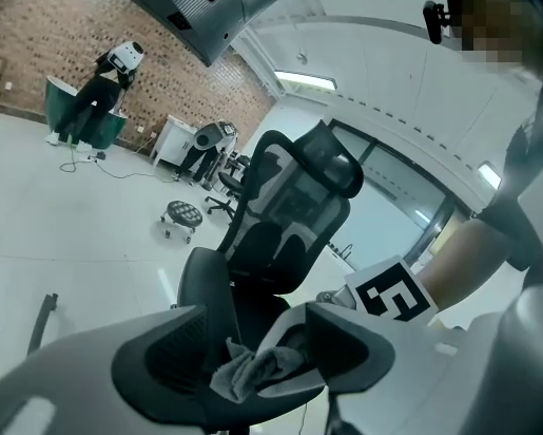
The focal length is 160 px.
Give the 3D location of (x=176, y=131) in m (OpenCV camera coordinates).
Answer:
(-1.486, -1.409, 2.143)

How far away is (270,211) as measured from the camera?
0.556m

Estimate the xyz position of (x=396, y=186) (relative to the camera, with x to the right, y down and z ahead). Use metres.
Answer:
(2.198, -0.566, 2.424)

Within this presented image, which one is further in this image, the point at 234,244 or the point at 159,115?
the point at 159,115

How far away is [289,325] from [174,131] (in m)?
2.919

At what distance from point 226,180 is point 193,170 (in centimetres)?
111.3

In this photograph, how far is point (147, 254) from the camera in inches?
36.35

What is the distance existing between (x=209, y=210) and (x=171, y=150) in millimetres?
1307

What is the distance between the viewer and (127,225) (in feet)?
3.211

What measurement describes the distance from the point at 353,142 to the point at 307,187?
3.096 m

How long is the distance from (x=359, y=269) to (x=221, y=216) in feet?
7.889

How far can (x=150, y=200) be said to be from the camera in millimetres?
1457

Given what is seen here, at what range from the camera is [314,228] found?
0.677 meters

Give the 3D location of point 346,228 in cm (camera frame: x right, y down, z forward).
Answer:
(132.9, 18.5, 270.7)

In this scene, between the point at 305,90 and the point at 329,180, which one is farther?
the point at 305,90

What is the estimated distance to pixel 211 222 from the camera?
1.985 m

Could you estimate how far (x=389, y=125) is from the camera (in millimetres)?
2207

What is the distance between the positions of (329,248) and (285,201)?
92.26 inches

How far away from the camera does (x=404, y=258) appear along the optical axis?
2.164 metres

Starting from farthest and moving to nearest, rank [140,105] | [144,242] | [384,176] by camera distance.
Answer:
1. [384,176]
2. [140,105]
3. [144,242]

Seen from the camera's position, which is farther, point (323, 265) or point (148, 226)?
point (323, 265)

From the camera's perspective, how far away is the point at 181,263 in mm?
1100

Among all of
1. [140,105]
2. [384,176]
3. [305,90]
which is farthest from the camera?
[305,90]
